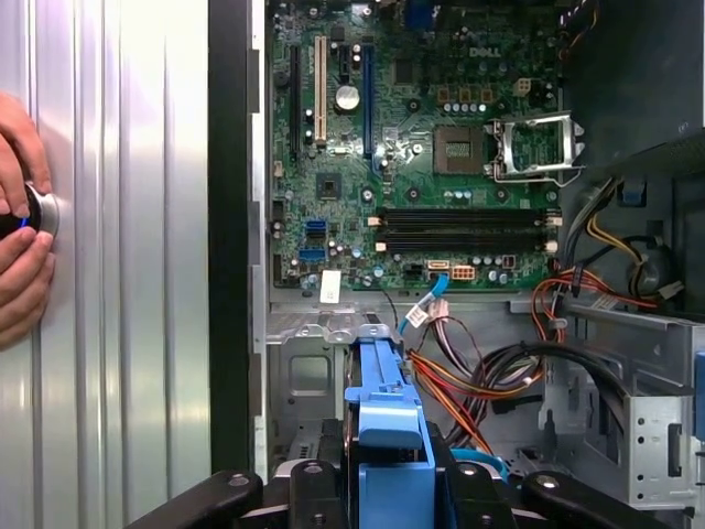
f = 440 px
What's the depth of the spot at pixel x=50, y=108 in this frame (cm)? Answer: about 38.3 centimetres
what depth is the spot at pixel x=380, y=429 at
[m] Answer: about 0.121 metres
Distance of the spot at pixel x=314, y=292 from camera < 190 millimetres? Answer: no
